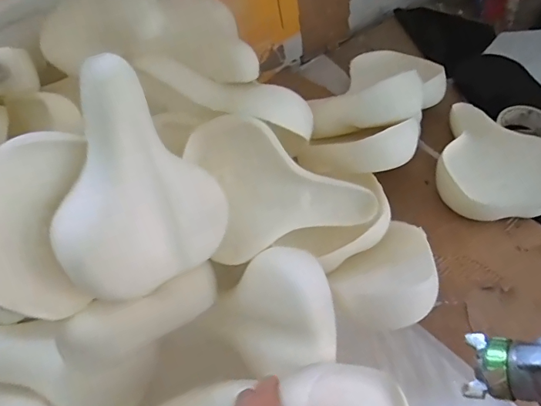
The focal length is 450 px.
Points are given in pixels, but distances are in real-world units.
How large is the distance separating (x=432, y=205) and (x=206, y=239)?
0.367 metres

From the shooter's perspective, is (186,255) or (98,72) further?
(186,255)

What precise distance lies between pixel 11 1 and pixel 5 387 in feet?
1.690

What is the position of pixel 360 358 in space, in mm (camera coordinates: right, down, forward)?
(119, 204, 586)

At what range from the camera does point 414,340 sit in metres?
0.603

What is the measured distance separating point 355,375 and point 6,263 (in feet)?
1.242

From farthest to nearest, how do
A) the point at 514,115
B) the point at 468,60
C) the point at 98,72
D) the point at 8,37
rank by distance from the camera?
the point at 468,60
the point at 514,115
the point at 8,37
the point at 98,72

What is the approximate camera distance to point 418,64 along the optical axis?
76.9cm

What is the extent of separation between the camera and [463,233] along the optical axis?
659mm

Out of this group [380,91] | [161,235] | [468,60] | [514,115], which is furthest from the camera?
[468,60]

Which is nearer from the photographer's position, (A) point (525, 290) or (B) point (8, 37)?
(A) point (525, 290)

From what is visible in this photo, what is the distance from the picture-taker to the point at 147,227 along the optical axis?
1.621 ft

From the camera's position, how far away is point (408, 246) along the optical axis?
610 mm

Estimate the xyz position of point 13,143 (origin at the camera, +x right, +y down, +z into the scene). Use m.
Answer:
(-0.247, -0.058, 0.448)

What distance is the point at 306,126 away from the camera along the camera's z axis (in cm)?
61.0

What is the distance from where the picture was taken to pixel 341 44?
101.3 cm

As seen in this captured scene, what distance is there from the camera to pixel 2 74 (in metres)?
0.490

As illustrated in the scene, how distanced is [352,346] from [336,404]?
0.110 metres

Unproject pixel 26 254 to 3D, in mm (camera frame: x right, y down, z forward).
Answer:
(-238, 50, 459)

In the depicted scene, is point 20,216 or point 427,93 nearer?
point 20,216

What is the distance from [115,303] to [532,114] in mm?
736

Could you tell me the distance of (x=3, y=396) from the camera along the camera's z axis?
0.554 m

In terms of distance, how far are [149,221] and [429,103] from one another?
1.772 feet
